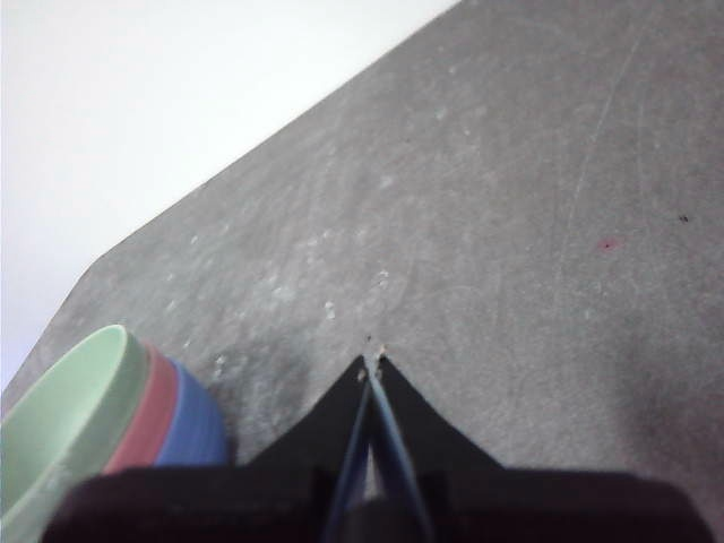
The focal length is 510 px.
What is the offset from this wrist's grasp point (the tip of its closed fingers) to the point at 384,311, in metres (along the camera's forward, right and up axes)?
(0.222, 0.009, -0.003)

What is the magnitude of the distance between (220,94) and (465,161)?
0.518 m

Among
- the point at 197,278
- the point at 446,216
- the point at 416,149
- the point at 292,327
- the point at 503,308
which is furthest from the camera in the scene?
the point at 197,278

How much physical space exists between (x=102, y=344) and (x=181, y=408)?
0.095 meters

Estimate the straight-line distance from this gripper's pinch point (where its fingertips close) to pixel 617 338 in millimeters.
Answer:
153

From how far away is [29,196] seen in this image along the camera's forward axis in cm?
93.6

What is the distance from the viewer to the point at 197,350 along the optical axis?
0.497 m

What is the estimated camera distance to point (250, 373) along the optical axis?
412 mm

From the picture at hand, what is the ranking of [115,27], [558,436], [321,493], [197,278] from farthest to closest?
[115,27]
[197,278]
[558,436]
[321,493]

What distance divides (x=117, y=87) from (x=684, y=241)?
0.812 m

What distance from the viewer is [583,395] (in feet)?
0.753

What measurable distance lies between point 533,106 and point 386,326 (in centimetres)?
21.1

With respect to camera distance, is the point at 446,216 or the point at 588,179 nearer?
the point at 588,179

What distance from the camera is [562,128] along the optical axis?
36.1 centimetres

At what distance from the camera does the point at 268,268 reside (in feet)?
1.688

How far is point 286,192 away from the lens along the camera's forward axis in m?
0.619

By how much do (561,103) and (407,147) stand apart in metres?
0.155

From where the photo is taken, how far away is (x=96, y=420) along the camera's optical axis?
0.254m

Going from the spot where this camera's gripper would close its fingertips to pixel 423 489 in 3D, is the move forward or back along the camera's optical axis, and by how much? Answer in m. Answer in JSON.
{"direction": "back", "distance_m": 0.063}

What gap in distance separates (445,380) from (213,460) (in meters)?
0.140

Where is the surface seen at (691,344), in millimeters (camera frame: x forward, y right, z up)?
(214, 134, -31)

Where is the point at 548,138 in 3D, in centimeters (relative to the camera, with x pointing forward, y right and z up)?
(36.4, 12.6, 9.4)

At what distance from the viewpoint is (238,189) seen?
0.748 m

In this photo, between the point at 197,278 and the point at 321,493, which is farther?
the point at 197,278

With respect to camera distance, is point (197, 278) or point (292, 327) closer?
point (292, 327)

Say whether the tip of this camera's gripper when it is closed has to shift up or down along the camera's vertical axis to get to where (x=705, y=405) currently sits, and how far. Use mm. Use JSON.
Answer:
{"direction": "down", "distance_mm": 26}

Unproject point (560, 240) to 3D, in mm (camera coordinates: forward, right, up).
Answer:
(295, 109, 17)
